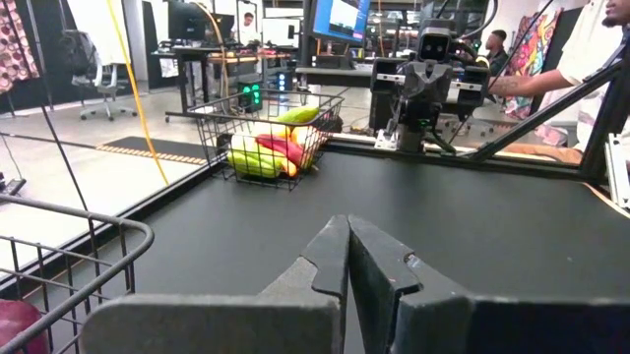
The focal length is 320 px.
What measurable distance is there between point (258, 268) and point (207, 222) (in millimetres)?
128

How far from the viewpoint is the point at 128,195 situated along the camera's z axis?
2343 mm

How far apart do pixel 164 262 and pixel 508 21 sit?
5.605 metres

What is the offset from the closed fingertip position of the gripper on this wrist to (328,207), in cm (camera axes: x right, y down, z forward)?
(0.7, 2.4, 38.8)

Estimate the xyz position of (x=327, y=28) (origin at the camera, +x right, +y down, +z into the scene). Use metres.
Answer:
(0.041, -0.638, 1.333)

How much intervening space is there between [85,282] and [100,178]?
9.030ft

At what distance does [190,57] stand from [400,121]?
4203mm

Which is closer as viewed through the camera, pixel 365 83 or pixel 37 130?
pixel 365 83

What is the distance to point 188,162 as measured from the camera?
118.61 inches

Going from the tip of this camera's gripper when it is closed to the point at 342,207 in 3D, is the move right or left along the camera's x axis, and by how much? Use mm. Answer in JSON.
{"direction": "right", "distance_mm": 28}

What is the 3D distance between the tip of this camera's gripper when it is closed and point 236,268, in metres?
0.277

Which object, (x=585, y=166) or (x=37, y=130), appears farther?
(x=37, y=130)

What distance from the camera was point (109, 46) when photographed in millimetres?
4387

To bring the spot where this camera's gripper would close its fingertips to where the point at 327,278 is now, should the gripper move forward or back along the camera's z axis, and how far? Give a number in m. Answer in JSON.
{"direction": "back", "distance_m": 0.045}

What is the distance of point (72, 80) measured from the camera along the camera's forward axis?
14.422ft

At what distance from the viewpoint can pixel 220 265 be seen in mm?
358

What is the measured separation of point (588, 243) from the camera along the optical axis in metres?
0.434

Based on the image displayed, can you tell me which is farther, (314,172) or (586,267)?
(314,172)

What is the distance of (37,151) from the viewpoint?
3.104 m

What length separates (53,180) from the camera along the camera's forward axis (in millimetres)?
2516

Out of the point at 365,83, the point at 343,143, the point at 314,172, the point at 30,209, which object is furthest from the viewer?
the point at 30,209

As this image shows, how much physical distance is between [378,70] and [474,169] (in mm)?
315

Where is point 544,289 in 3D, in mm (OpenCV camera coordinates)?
(247, 119, 343)

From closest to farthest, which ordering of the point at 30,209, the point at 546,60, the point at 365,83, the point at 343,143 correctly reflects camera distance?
1. the point at 343,143
2. the point at 365,83
3. the point at 30,209
4. the point at 546,60

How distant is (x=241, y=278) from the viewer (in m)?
0.340

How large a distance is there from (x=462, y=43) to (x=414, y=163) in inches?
10.18

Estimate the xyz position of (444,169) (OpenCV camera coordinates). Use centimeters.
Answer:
(27.0, -2.3, 67.8)
